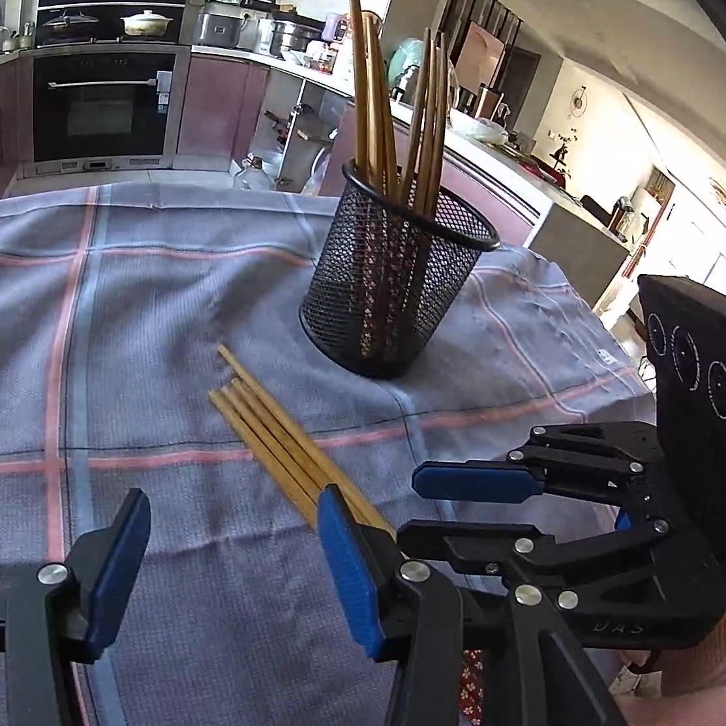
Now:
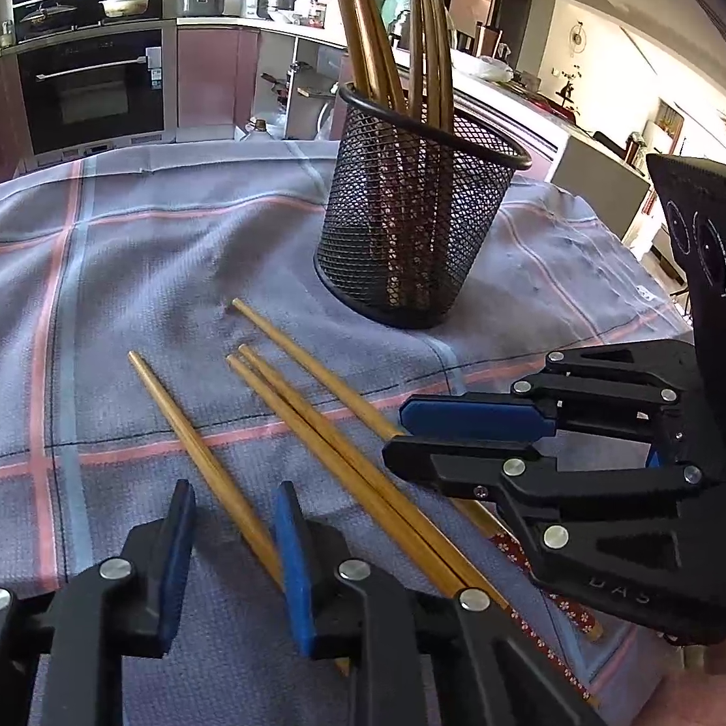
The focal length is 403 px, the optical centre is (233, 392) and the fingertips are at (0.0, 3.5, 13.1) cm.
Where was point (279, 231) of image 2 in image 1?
[271, 281]
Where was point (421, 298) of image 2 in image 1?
[388, 353]
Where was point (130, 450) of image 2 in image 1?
[133, 459]
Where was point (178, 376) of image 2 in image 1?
[178, 400]
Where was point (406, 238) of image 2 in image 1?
[382, 300]
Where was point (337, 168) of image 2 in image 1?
[330, 233]
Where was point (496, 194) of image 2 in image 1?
[463, 268]
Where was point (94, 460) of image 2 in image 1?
[101, 464]
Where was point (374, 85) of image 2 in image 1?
[372, 161]
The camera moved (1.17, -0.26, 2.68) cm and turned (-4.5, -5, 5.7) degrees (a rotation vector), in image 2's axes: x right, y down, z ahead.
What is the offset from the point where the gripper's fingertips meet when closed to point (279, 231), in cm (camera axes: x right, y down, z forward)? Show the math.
Same point in image 1: (271, 281)
Lens distortion: too large to triangulate
Estimated depth ≈ 21.5 cm
Right of the camera ≈ 2.6 cm
Down from the camera ≈ -9.1 cm
From the fingertips = (right, down, depth) - fingertips = (2.6, -9.1, 21.5) - (0.0, 3.5, 13.1) = (2.6, -12.6, 8.4) cm
If I closed now, would that point be between the fingertips? no
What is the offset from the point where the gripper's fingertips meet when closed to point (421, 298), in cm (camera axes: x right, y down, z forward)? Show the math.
Same point in image 1: (388, 353)
Lens distortion: too large to triangulate
Estimated depth ≈ 17.1 cm
Right of the camera ≈ 8.8 cm
Down from the camera ≈ -4.4 cm
From the fingertips = (right, down, depth) - fingertips = (8.8, -4.4, 17.1) - (0.0, 3.5, 13.1) = (8.8, -7.9, 4.0) cm
If I closed now, would that point be between the fingertips? no
